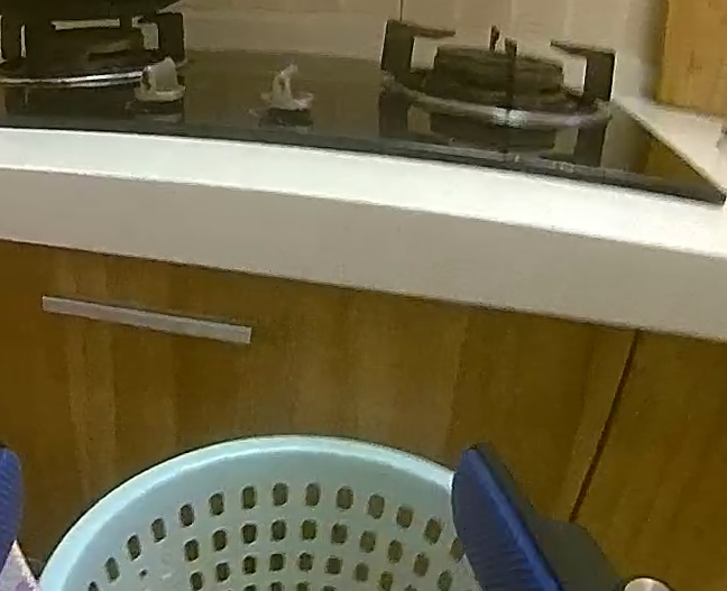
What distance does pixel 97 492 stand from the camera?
504 millimetres

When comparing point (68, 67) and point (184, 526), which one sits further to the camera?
point (68, 67)

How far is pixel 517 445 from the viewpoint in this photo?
1.409ft

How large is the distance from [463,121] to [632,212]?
0.186 meters

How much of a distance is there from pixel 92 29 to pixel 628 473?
63.9 cm

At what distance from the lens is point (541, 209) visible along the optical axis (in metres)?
0.369

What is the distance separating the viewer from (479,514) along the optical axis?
0.356 ft

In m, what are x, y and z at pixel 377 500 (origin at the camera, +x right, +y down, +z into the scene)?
(0.011, 0.128, 0.422)

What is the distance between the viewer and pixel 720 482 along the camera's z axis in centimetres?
42.3

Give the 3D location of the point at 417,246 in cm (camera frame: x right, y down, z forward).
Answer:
(2.9, -2.6, 36.0)

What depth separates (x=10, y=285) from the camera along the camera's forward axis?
1.393ft

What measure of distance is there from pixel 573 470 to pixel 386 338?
15.8 cm

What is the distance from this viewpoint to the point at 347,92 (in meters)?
0.596

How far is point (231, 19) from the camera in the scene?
87.8 centimetres

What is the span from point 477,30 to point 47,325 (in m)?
0.666

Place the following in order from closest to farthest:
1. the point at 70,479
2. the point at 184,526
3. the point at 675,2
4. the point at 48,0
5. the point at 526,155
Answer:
the point at 184,526, the point at 526,155, the point at 70,479, the point at 48,0, the point at 675,2

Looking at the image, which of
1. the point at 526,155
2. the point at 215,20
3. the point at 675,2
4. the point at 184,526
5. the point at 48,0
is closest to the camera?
the point at 184,526

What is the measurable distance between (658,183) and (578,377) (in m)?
0.136

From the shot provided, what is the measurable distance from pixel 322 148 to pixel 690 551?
0.394 m

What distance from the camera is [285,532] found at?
0.437 meters

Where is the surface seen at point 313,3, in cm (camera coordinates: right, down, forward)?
(-5.6, -38.6, 86.1)

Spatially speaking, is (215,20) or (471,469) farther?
(215,20)
